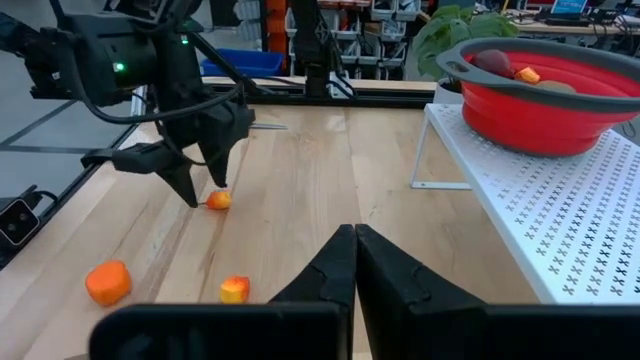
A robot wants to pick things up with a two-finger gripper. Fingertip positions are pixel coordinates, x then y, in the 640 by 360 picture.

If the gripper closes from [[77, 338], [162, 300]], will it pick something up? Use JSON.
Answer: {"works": false, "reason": "misses"}

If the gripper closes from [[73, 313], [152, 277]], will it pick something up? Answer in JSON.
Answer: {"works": true}

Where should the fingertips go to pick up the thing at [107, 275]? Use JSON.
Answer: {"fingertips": [[82, 306], [142, 272]]}

